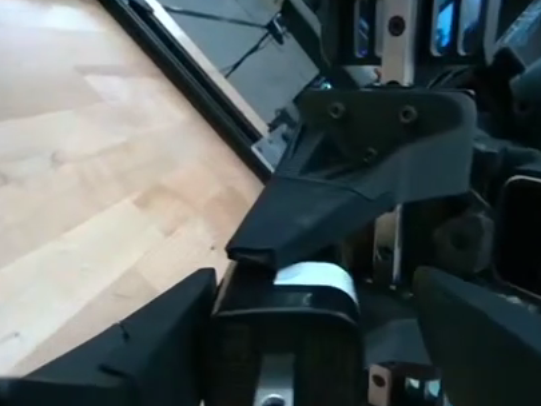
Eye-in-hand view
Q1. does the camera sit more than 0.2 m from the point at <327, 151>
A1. no

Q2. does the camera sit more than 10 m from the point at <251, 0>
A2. no

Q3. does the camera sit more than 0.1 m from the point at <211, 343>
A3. no

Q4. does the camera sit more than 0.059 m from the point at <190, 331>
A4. yes

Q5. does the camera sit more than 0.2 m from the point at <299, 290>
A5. no

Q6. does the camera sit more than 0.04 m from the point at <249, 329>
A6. yes

